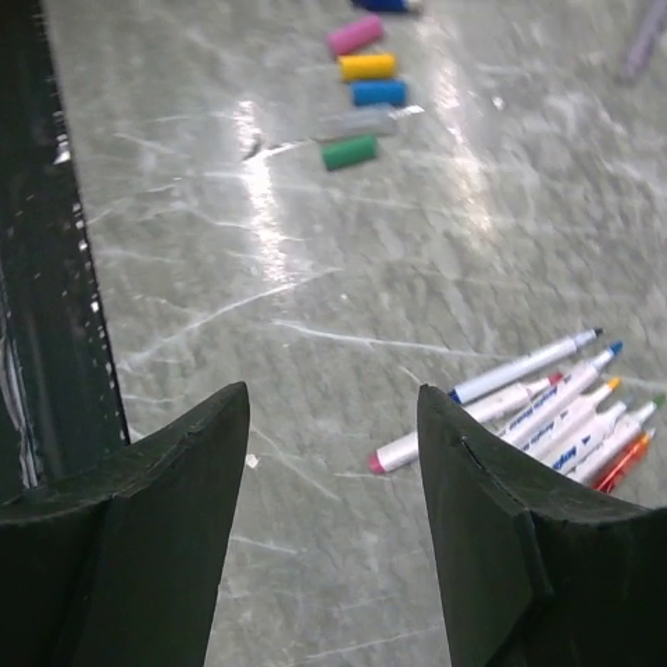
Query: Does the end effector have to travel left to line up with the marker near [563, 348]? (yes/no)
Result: no
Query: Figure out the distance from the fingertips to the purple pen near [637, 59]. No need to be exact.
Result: 26 cm
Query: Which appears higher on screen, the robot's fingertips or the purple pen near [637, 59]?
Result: the purple pen near [637, 59]
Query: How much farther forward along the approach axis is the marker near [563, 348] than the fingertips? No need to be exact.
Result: 9 cm
